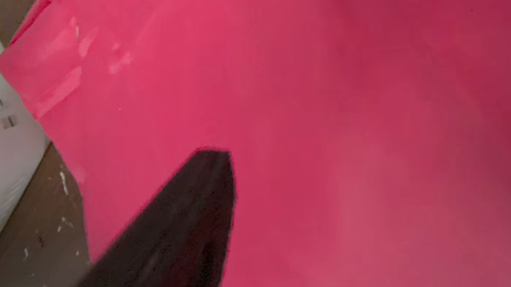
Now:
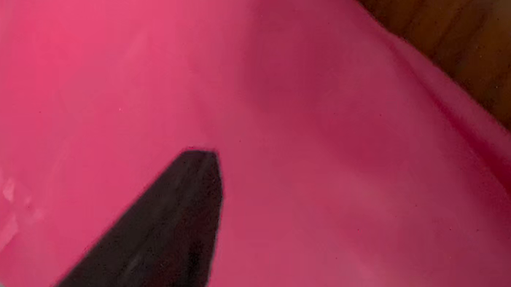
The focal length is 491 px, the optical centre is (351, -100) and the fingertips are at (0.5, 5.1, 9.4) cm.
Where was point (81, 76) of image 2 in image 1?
out of view
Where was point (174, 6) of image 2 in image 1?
out of view
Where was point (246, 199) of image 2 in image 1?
[360, 60]
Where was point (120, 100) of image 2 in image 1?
out of view
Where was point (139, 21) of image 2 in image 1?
out of view
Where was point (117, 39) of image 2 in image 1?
out of view
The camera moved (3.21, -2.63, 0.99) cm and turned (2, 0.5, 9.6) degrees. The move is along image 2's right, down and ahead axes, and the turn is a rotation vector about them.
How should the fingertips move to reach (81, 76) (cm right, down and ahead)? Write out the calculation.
In image 1: out of view, so can't triangulate
Depth: about 15.2 cm
Right of the camera: about -8.4 cm
Down from the camera: about 5.1 cm
Offset = (right, down, depth) - fingertips = (-8.4, 5.1, 15.2) - (0.5, 5.1, 9.4) = (-8.9, 0.0, 5.8) cm
Would the fingertips close on that exact spot? no
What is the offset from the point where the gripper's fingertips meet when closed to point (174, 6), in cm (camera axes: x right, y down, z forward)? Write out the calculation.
In image 1: out of view, so can't triangulate
Depth: about 12.7 cm
Right of the camera = (x - centre x) * depth / focal length = (174 - 351) * 12.7 / 491 = -4.6 cm
Down from the camera = (y - centre y) * depth / focal length = (6 - (-100)) * 12.7 / 491 = 2.7 cm
Offset = (right, down, depth) - fingertips = (-4.6, 2.7, 12.7) - (0.5, 5.1, 9.4) = (-5.1, -2.4, 3.3) cm
Would the fingertips close on that exact spot? no
